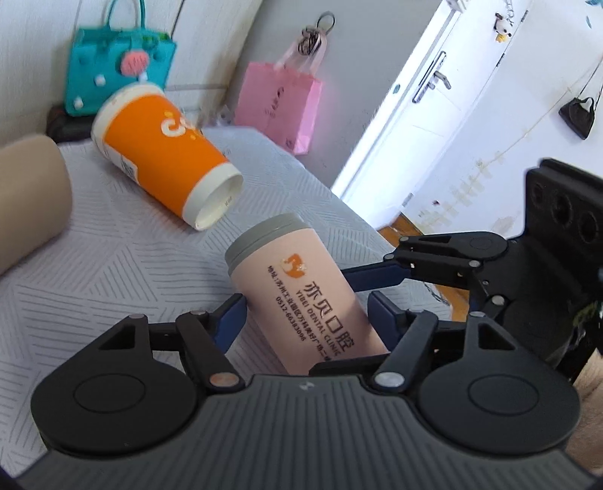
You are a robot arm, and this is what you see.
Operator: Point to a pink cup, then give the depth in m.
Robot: (302, 290), 0.14 m
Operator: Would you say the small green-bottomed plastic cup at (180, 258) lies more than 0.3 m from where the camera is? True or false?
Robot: There isn't a small green-bottomed plastic cup in this view.
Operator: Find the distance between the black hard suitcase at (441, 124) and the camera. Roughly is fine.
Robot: I can't find the black hard suitcase in this picture.
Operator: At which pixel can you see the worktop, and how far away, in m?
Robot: (113, 271), 0.16 m
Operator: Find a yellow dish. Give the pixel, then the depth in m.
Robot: The camera can't see the yellow dish from here.
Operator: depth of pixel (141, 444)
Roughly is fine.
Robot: 0.03 m
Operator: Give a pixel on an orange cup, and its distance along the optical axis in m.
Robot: (166, 155), 0.19 m
